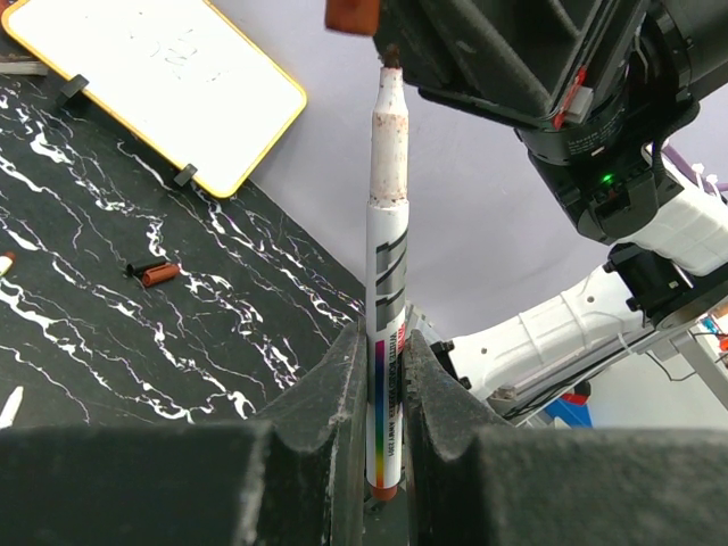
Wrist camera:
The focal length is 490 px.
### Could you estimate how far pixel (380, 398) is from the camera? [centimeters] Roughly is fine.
I'd estimate 13 centimetres.

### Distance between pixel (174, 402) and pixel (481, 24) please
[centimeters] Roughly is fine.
My estimate is 43 centimetres.

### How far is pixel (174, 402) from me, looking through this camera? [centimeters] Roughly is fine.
Estimated at 45 centimetres.

